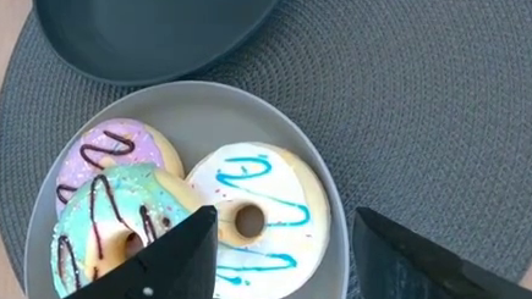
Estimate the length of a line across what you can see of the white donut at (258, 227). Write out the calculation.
Physical size ≈ 7.7 cm
Opposite edges: (246, 144), (282, 297)
Size in pixels = √((282 - 246)² + (297 - 144)²) = 157 px
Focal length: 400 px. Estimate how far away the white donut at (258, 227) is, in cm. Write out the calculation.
Depth = focal length × physical size / size in pixels = 400 × 7.7 / 157 = 19.6 cm
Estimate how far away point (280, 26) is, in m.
0.248
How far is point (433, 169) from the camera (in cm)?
20.7
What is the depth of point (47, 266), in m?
0.243
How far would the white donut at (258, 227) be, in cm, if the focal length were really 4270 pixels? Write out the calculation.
Depth = focal length × physical size / size in pixels = 4270 × 7.7 / 157 = 209.4 cm
